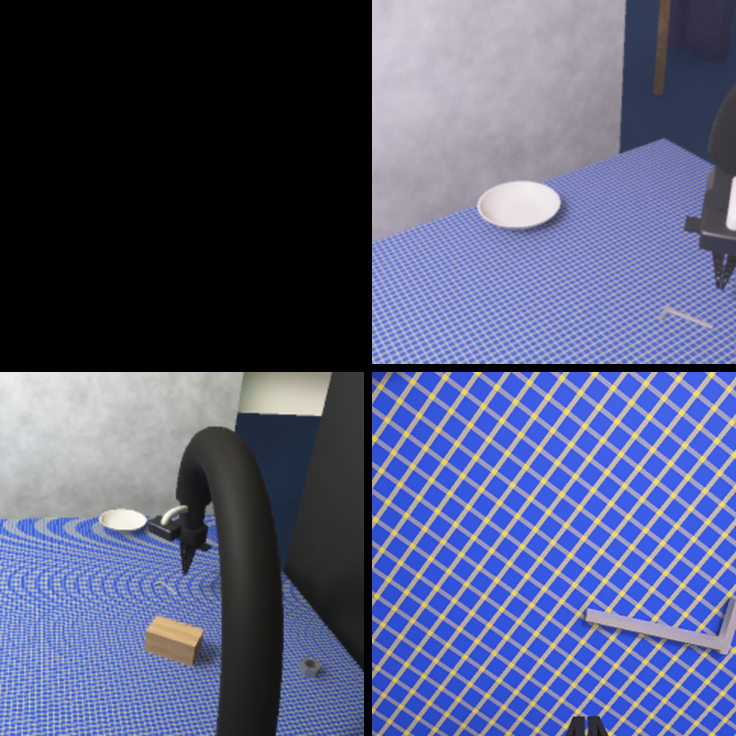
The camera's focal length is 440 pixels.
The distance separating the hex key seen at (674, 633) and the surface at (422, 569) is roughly 10.4 cm.
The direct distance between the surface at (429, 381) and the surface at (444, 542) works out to 6.1 cm.
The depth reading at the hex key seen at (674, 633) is 17.7 cm.
